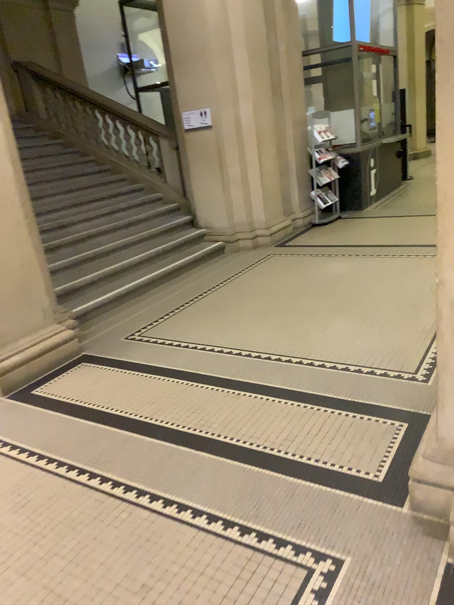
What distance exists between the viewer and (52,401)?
10.8 ft

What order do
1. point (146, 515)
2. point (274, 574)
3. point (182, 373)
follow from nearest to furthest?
point (274, 574) → point (146, 515) → point (182, 373)

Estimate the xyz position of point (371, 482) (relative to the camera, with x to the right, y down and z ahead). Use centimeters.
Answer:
(64, 81, 219)

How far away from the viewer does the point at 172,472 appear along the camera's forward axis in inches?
96.1

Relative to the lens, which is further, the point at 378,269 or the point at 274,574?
the point at 378,269

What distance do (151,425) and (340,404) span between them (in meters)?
1.09

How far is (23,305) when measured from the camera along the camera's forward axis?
3.69 metres

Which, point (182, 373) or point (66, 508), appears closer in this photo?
point (66, 508)

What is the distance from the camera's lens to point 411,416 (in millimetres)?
2625

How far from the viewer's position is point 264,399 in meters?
3.00

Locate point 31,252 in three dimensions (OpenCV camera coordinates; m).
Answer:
(-1.45, -0.32, 3.72)

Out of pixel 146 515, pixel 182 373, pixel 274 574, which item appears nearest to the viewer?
pixel 274 574

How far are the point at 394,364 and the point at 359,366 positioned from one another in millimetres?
218

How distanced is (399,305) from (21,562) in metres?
3.18

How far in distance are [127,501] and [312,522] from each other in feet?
2.77

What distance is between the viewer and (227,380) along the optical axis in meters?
3.31

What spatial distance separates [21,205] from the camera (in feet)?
11.9

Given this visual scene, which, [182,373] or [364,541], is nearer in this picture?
[364,541]

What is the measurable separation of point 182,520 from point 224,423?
74 centimetres

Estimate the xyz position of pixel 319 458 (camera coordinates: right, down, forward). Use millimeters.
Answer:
(445, 776, 2389)

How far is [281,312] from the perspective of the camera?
4.28m

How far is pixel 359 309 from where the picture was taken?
13.4ft

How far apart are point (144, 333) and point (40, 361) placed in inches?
35.3
